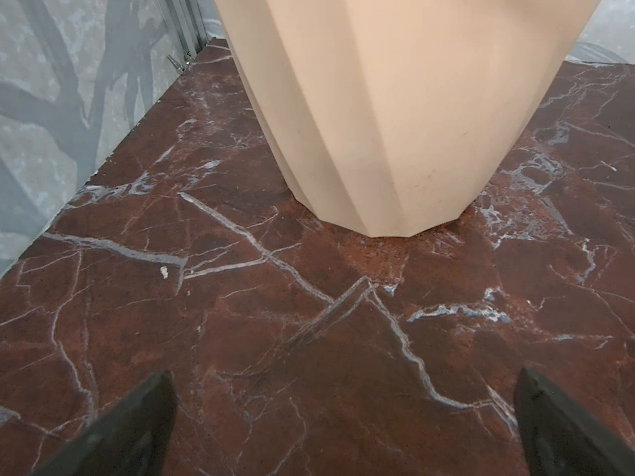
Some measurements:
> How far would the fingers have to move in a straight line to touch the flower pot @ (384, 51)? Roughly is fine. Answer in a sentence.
The separation between the fingertips and the flower pot @ (384, 51) measures 0.10 m.
